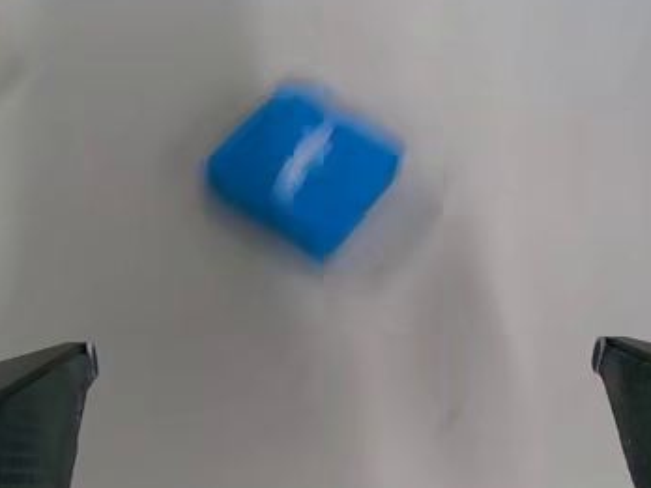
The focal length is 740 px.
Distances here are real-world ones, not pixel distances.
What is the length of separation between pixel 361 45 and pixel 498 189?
0.049 m

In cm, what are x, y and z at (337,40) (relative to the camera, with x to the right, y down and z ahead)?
(0.3, -5.0, 18.5)

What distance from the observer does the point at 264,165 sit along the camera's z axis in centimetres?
15.7

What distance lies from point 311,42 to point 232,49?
19 mm

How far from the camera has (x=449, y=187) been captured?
17.2 cm

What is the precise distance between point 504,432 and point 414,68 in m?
0.089

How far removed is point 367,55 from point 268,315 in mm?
71

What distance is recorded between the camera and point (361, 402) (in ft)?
0.493

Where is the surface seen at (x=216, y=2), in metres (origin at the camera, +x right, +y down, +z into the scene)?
(-0.027, -0.059, 0.187)

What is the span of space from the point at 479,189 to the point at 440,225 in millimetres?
13

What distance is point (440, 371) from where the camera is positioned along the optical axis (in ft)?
0.508

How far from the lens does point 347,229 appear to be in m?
0.156

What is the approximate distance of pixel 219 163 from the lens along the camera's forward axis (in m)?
0.157

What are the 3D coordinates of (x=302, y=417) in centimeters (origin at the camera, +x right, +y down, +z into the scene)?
(-0.5, 3.5, 14.7)

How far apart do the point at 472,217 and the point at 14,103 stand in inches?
4.22

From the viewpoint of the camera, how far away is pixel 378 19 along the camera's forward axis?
0.189 m

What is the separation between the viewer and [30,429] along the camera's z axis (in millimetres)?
78

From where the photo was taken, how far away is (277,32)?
18.5 cm
